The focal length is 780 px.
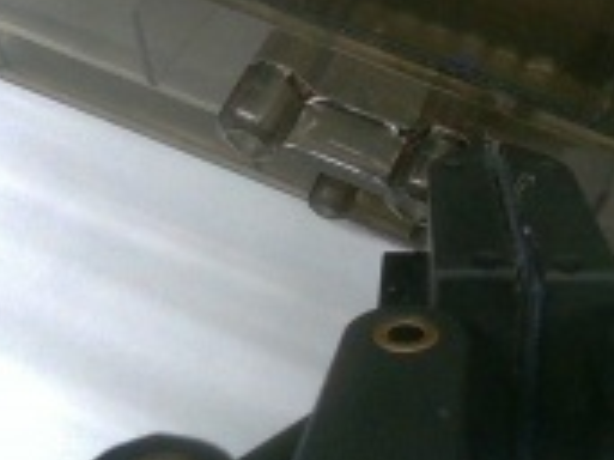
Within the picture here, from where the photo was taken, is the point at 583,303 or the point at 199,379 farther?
the point at 199,379

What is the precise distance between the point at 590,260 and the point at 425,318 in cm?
1.8

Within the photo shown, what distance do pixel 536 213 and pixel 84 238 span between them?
139mm

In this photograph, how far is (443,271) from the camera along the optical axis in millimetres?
78

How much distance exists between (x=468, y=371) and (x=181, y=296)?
0.132 m

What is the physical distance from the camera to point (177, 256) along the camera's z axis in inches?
7.77

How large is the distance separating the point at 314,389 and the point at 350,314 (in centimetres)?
1.9

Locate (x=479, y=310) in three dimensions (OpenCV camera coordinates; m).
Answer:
(0.018, 0.008, 0.078)

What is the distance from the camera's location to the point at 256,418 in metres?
0.180

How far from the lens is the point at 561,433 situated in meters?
0.079

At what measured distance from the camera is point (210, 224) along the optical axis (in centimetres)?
20.1

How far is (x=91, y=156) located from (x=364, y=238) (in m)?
0.074

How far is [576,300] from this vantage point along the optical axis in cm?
7.5

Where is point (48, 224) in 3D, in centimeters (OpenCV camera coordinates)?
(-6.2, -0.2, 20.2)

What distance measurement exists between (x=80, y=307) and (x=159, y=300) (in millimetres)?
18

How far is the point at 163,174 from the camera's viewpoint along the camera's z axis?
8.17 inches

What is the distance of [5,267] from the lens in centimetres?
19.7

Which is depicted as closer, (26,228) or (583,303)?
(583,303)

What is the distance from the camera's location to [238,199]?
0.669 ft

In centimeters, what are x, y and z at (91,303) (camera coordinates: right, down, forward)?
(-4.9, 1.7, 19.2)
